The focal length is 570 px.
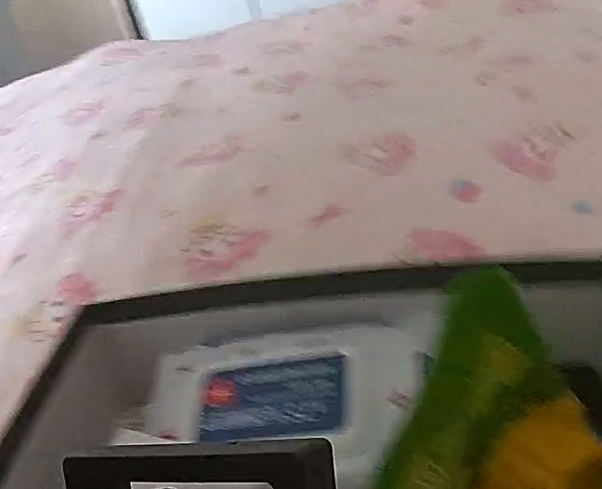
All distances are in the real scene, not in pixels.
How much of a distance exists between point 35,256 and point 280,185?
26.1cm

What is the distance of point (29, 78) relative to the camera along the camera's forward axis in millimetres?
1166

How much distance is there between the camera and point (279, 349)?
28.1cm

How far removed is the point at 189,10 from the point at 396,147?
151.0 cm

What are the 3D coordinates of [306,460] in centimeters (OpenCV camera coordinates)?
(0.1, 4.2, 10.6)

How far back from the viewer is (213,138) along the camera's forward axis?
2.310ft

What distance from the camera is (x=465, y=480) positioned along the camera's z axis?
20.0 centimetres

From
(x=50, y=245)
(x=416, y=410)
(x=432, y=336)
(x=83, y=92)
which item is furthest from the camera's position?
(x=83, y=92)

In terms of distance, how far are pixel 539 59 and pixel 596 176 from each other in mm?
247

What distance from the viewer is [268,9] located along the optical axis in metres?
1.806

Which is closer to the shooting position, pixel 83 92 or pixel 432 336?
pixel 432 336

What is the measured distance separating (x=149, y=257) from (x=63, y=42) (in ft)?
6.009

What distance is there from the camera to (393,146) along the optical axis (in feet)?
1.904

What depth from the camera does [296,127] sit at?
0.678 metres

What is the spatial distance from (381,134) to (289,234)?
190 millimetres

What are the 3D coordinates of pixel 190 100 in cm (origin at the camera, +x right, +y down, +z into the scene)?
(-15.7, -21.9, 82.4)

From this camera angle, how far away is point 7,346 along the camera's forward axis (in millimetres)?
447

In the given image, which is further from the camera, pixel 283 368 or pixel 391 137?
pixel 391 137

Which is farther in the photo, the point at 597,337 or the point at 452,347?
the point at 597,337

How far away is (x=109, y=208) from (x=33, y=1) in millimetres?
1735

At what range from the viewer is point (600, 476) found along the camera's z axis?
0.181 metres

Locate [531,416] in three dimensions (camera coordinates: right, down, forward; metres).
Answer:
(0.091, 0.063, 0.204)

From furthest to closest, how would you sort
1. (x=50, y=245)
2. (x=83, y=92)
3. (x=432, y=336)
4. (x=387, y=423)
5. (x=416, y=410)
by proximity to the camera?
(x=83, y=92), (x=50, y=245), (x=432, y=336), (x=387, y=423), (x=416, y=410)
